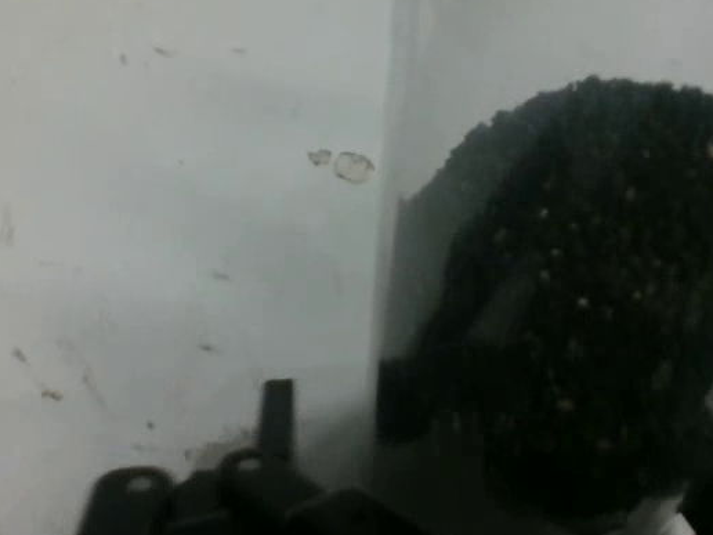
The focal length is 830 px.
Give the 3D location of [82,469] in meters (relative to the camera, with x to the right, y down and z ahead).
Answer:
(-0.065, 0.048, 0.197)

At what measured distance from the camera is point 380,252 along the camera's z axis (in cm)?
23.9

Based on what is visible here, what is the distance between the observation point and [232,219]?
246 mm

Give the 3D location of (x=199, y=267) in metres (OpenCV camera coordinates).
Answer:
(-0.044, 0.000, 0.235)

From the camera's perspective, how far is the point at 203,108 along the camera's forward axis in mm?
275

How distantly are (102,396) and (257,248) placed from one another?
60 mm

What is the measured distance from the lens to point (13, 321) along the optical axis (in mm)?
222

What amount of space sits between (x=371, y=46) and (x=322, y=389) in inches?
5.46

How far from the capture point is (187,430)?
20.4 cm

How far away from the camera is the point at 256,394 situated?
0.690 feet

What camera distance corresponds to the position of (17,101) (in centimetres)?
27.5

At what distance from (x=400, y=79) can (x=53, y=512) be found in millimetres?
179

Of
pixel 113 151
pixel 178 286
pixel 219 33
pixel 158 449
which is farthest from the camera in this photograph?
pixel 219 33

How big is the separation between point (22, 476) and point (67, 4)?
0.186 meters

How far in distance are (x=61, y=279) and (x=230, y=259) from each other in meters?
0.047

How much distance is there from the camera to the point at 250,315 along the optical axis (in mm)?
225

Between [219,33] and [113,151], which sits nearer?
[113,151]

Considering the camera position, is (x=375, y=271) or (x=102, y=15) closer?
(x=375, y=271)

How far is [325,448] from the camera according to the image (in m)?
0.202

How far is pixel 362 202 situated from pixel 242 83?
6.7cm

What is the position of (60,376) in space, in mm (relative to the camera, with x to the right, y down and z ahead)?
(-76, 28, 213)

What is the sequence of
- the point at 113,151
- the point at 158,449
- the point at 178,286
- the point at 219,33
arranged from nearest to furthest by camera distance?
the point at 158,449
the point at 178,286
the point at 113,151
the point at 219,33
